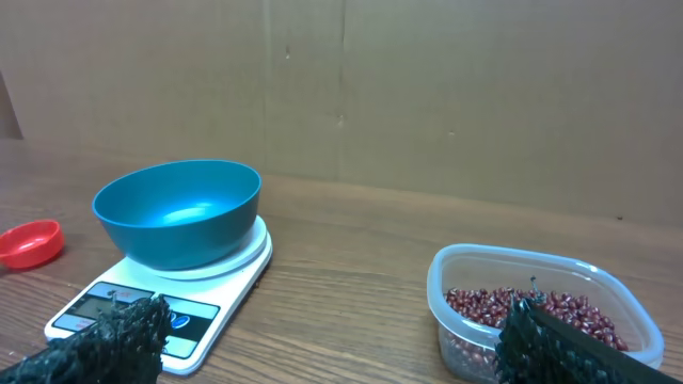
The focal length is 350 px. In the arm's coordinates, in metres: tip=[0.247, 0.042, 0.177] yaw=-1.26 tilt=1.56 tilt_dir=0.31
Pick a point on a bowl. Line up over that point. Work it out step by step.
Bowl: pixel (174, 211)
Going straight down, the gripper lands: below the image
Offset right in the image ≈ -0.203 m
Offset up in the image ≈ 0.309 m
Image right, in the arm's axes = (cos(yaw), sin(yaw)) = (cos(-1.26), sin(-1.26)) = (0.306, -0.952)
Image up, in the arm's axes = (-sin(yaw), cos(yaw)) = (0.952, 0.306)
Move = offset right * image right + offset up * image up = -0.203 * (0.306, -0.952) + 0.309 * (0.952, 0.306) = (0.232, 0.288) m
Target = tip + move = (0.247, 0.042) + (0.232, 0.288) = (0.479, 0.330) m
Distance to move = sqrt(0.232^2 + 0.288^2) = 0.370 m
Lined up before moving (within 0.02 m)? 0.370 >= 0.02, so no
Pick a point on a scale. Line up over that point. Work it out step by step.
Scale: pixel (205, 291)
Going straight down, the gripper lands: below the image
Offset right in the image ≈ -0.126 m
Offset up in the image ≈ 0.193 m
Image right, in the arm's axes = (cos(yaw), sin(yaw)) = (cos(-1.26), sin(-1.26)) = (0.306, -0.952)
Image up, in the arm's axes = (-sin(yaw), cos(yaw)) = (0.952, 0.306)
Move = offset right * image right + offset up * image up = -0.126 * (0.306, -0.952) + 0.193 * (0.952, 0.306) = (0.145, 0.179) m
Target = tip + move = (0.247, 0.042) + (0.145, 0.179) = (0.392, 0.221) m
Distance to move = sqrt(0.145^2 + 0.179^2) = 0.230 m
Lined up before moving (within 0.02 m)? 0.230 >= 0.02, so no
